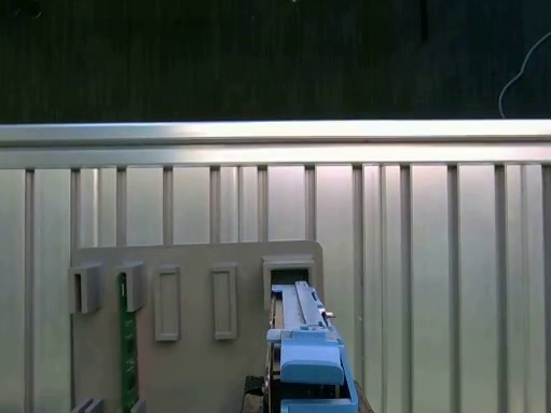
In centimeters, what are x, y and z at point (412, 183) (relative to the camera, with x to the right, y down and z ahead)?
(11.4, -1.9, 35.5)

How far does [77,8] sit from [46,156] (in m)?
1.034

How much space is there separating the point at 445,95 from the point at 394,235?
0.942m

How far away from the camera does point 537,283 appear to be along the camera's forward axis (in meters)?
0.351

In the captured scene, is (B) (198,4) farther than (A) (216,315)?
Yes

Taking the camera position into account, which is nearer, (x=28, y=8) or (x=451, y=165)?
(x=451, y=165)

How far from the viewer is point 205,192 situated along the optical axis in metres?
0.356

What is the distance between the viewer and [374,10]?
1169 mm

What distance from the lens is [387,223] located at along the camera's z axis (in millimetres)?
354

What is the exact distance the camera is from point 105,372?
0.346 m

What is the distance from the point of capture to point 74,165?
356mm

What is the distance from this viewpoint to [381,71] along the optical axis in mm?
1162

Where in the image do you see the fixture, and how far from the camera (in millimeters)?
(190, 380), 343 millimeters

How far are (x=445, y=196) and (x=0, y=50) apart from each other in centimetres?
130.1

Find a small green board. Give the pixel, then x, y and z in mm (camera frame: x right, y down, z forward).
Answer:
(127, 347), at (-115, 110, 330)

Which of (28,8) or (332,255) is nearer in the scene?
(332,255)

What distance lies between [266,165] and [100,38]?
3.414 feet

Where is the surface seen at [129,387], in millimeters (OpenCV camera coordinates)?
(-114, 142, 329)

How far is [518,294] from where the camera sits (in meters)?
0.351
